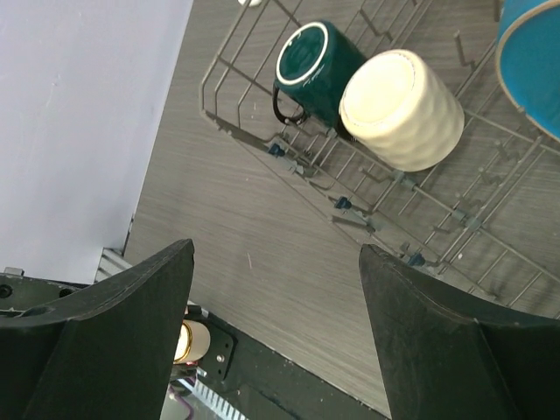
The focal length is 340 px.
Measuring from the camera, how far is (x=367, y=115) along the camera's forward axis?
29.6 centimetres

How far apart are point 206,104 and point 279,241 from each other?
0.296 meters

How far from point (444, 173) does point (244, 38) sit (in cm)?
40.2

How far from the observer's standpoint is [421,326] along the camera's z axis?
85 mm

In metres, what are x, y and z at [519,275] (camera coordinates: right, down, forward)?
(0.225, 0.062, 0.321)

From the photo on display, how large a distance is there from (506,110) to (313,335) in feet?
1.079

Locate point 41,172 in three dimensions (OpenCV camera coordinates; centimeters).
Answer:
(-42.9, -6.6, 60.6)

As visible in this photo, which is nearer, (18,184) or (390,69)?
(390,69)

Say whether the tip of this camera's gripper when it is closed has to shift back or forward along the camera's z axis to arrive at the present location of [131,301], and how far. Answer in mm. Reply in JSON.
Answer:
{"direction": "back", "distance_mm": 59}

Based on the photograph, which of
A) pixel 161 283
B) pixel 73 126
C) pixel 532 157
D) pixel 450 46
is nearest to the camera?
pixel 161 283

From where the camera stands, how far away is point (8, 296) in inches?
7.68

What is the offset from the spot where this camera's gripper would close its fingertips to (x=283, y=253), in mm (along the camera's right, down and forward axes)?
(5, 42, 325)

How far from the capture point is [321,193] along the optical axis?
43.8cm

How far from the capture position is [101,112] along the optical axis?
659 millimetres

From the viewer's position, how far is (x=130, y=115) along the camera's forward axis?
70.4cm

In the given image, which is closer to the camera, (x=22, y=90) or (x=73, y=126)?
(x=22, y=90)

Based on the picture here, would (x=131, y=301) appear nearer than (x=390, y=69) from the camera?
Yes

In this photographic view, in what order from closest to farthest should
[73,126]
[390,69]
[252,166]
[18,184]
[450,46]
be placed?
[390,69], [450,46], [252,166], [18,184], [73,126]

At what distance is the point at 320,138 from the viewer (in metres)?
0.438

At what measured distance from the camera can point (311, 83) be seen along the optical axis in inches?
13.27

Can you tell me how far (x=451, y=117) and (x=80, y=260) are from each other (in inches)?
28.05

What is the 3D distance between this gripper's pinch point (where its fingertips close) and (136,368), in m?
0.072

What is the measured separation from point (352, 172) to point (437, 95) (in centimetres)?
15.5

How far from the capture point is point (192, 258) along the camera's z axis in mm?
152

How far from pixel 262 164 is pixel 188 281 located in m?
0.368

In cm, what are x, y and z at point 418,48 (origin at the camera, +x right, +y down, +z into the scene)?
(16.4, -19.2, 40.5)

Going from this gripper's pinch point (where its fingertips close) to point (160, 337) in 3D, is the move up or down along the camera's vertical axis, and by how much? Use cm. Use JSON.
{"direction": "down", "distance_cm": 2.4}
